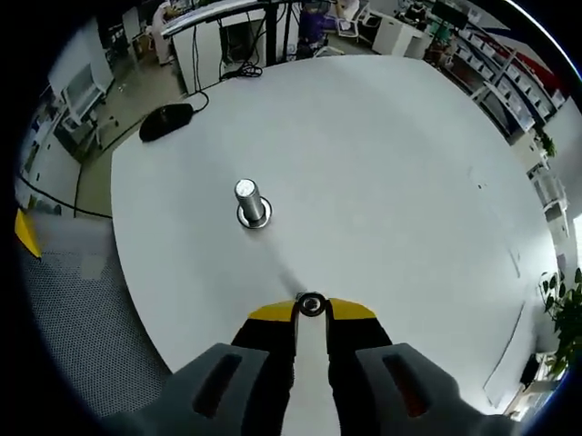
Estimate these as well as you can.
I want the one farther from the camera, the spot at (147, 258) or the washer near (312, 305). the spot at (147, 258)
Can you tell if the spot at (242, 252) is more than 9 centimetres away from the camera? yes
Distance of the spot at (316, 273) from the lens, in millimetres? 191 millimetres
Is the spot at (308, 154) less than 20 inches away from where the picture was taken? yes
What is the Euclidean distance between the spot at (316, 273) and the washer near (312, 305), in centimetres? 7.1 centimetres
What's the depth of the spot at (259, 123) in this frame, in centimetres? 25.9 centimetres
